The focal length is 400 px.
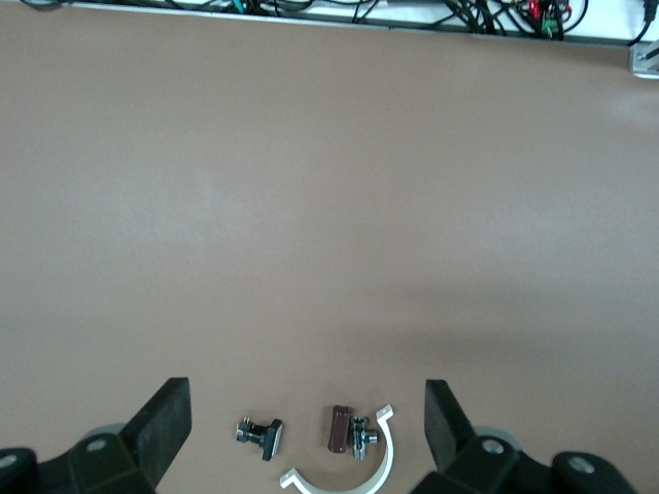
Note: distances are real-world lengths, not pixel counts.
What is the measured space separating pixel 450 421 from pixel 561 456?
0.029 m

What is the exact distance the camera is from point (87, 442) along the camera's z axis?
0.106 metres

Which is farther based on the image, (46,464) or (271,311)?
(271,311)

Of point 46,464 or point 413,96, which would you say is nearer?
point 46,464

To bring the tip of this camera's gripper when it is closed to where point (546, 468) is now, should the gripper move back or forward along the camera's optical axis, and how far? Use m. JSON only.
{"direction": "back", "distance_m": 0.062}

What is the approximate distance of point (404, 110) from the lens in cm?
60.7

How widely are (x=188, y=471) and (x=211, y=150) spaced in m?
0.488

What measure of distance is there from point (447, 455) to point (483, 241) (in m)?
0.536

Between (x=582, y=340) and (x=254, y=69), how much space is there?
0.654 meters

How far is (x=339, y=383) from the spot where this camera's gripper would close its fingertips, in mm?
463

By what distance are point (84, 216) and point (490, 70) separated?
2.151 ft

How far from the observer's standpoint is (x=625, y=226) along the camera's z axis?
0.618m

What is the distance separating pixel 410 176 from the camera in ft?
1.993

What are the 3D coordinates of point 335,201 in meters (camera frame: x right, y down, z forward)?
(0.004, -0.076, 0.604)

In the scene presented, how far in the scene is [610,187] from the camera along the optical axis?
0.617 metres

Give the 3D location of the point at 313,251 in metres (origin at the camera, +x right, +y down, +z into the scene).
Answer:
(-0.029, 0.000, 0.604)

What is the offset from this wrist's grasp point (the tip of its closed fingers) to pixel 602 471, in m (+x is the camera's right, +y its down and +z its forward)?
(0.073, -0.011, -0.072)

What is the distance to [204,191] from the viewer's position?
0.598m

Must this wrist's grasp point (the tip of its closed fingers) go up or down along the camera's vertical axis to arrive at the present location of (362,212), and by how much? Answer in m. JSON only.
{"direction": "up", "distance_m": 0.121}

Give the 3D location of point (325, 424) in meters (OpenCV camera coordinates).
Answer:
(-0.010, 0.264, 0.606)

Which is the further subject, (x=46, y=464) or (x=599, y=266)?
(x=599, y=266)

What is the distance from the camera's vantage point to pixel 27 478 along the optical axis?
9.7cm

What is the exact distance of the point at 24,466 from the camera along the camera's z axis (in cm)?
9.7

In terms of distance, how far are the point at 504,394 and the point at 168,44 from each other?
74.0 cm

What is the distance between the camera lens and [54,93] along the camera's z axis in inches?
23.25
